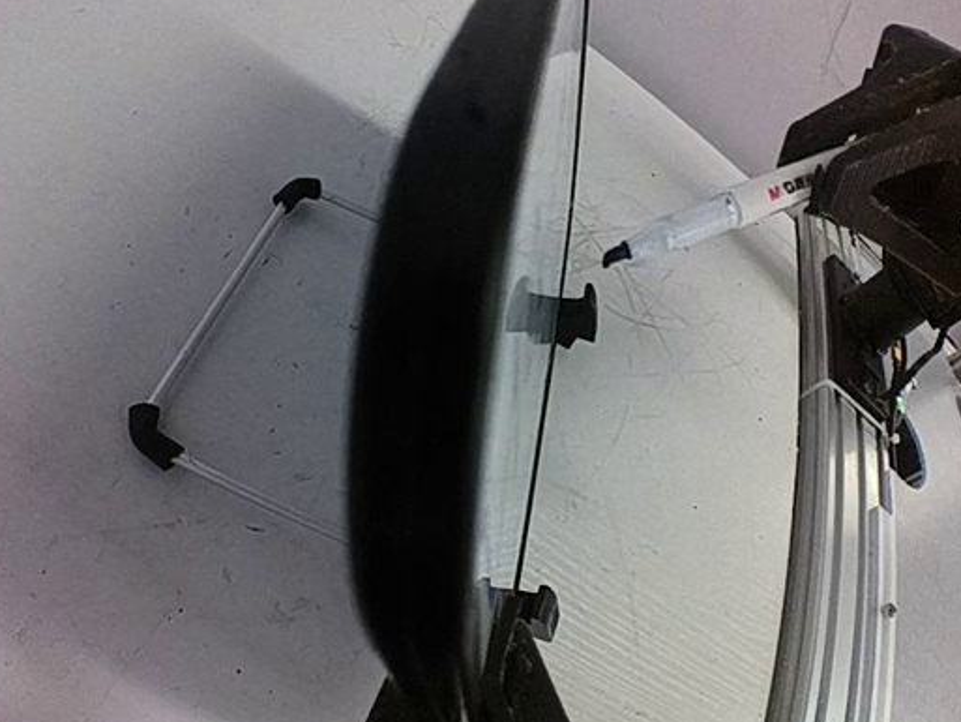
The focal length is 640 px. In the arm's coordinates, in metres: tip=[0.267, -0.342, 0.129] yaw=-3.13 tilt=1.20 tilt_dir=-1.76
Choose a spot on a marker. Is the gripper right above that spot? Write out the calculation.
Marker: at (746, 203)
Going straight down, the gripper lands at: (294, 699)
Error right in the picture ≈ 0.053 m
Error up in the picture ≈ 0.093 m
Picture right, in the arm's axes = (cos(yaw), sin(yaw)) = (cos(-3.13), sin(-3.13)) = (-1.000, -0.012)
Picture up, in the arm's axes = (-sin(yaw), cos(yaw)) = (0.012, -1.000)
Move = error right · picture right + error up · picture up = 0.053 · (-1.000, -0.012) + 0.093 · (0.012, -1.000) = (-0.052, -0.094) m
Goal = tip + move = (0.267, -0.342) + (-0.052, -0.094) = (0.215, -0.436) m
Distance to move = √((-0.052)² + (-0.094)²) = 0.107 m
Lined up (within 0.02 m)? 0.107 ≥ 0.02, so no
